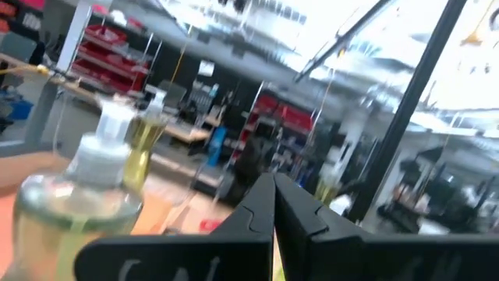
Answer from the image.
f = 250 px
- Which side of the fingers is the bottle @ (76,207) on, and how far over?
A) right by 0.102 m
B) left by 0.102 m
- B) left by 0.102 m
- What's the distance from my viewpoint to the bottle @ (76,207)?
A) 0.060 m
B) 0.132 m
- B) 0.132 m
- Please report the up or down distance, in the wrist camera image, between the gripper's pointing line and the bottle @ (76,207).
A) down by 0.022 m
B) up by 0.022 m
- A) down by 0.022 m
